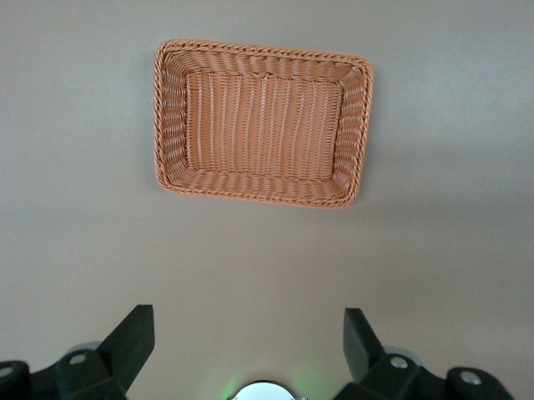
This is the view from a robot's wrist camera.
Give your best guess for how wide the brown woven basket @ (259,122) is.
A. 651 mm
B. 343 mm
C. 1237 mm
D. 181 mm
B. 343 mm
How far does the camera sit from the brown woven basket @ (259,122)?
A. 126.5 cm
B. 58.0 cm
B. 58.0 cm
